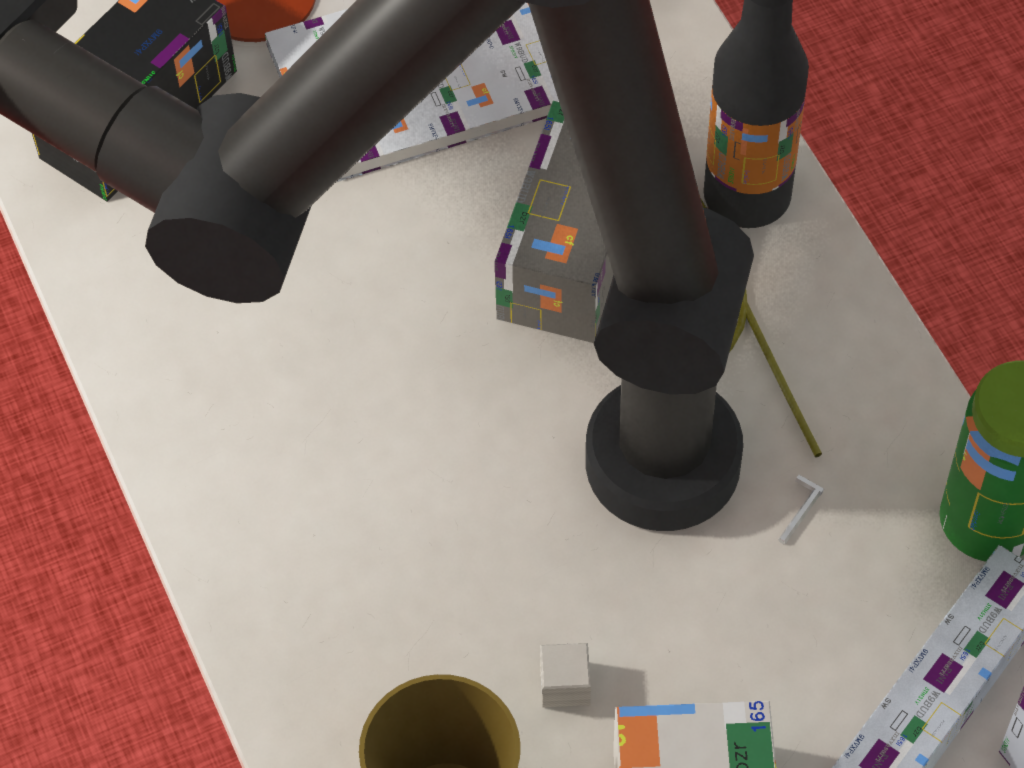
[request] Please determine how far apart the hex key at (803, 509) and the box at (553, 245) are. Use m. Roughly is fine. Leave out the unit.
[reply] 0.2
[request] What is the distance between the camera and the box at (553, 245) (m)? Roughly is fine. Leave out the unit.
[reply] 1.6
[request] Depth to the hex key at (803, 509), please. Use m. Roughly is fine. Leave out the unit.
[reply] 1.6
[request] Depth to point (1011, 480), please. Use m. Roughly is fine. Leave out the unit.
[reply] 1.5
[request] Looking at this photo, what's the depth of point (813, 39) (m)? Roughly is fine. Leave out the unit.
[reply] 2.6
